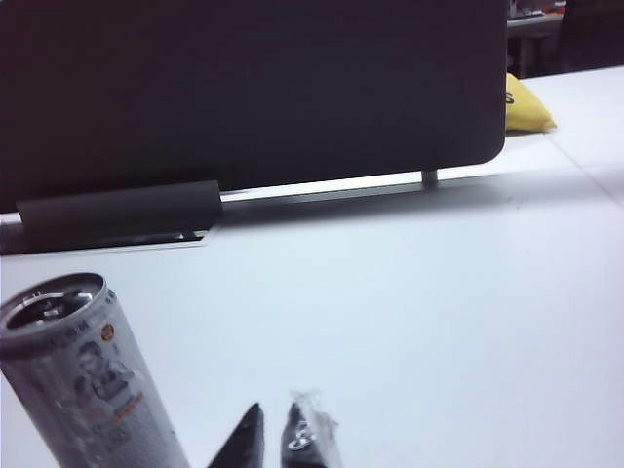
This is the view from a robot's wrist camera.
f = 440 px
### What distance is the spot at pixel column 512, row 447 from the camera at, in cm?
25.8cm

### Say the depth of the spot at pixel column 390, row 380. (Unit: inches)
12.6in

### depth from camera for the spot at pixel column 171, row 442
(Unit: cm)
24.9cm

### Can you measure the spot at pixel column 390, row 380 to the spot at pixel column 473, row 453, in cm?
7.6cm

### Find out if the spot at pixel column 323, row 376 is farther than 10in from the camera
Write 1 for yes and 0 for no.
1

